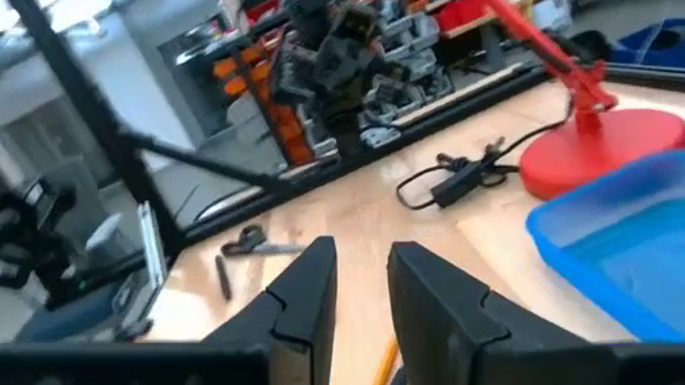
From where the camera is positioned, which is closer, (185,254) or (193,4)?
(185,254)

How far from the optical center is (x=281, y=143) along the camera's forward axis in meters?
2.76

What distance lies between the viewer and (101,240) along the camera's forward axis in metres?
1.85

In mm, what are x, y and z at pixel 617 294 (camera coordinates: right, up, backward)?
(177, -66, -295)

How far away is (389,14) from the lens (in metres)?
2.19

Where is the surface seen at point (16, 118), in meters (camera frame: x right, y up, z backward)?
(-3.289, 0.744, -4.178)

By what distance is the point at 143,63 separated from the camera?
454.1cm

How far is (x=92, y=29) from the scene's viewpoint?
4363mm

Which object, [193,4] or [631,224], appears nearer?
[631,224]

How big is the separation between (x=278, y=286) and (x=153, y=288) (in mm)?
665

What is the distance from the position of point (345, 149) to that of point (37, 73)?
4641 mm

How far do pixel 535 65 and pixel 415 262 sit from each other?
2.598 feet

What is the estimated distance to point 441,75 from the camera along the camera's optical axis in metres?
2.38

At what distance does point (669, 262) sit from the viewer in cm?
31.3

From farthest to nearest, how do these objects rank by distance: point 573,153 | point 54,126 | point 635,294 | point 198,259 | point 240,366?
point 54,126
point 198,259
point 573,153
point 635,294
point 240,366

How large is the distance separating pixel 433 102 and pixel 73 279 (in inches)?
29.97

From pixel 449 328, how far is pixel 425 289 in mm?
10

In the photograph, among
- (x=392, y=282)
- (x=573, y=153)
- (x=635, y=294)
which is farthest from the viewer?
(x=573, y=153)

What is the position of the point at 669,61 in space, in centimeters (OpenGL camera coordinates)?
(171.3, 69.0, -236.9)

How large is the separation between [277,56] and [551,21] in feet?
13.16

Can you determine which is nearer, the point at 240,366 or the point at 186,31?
the point at 240,366

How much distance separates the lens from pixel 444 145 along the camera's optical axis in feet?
2.25

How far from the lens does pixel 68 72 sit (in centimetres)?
65.7
